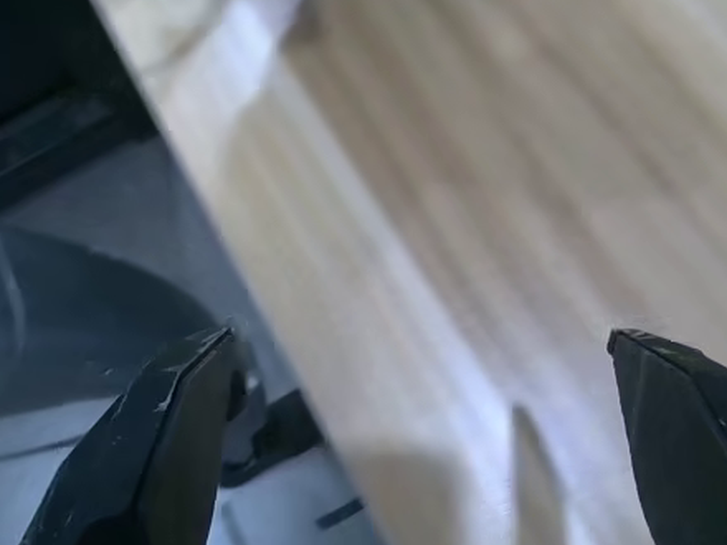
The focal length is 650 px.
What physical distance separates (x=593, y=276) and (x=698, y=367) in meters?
0.116

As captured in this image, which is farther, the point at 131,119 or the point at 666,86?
the point at 131,119

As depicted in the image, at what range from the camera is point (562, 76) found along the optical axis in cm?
23.7

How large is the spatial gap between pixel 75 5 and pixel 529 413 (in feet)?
2.881

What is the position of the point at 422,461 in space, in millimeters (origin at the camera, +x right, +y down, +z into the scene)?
(18, 58, 197)

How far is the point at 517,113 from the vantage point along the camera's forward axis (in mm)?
234

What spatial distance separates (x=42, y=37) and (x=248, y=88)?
77.2 cm

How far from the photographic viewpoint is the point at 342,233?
22.6 centimetres

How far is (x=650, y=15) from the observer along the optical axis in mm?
241

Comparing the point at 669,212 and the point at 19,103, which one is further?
the point at 19,103

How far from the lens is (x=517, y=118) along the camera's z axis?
0.233 m

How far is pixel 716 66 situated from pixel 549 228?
3.36 inches

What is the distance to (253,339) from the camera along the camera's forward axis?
80.6 centimetres

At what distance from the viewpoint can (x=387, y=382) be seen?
20.7 cm

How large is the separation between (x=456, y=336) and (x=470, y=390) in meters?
0.018

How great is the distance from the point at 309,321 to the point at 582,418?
9.2 centimetres

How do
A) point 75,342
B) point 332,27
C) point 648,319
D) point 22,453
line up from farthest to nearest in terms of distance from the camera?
1. point 22,453
2. point 75,342
3. point 332,27
4. point 648,319

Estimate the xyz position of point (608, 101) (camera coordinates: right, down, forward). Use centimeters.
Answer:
(8.6, -6.0, 23.1)

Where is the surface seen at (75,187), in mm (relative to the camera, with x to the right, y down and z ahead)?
(-400, -118, 921)

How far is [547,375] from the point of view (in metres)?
0.202

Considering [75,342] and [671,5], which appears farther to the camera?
[75,342]

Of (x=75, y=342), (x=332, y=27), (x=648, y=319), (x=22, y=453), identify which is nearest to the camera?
(x=648, y=319)

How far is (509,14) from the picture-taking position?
0.815 feet
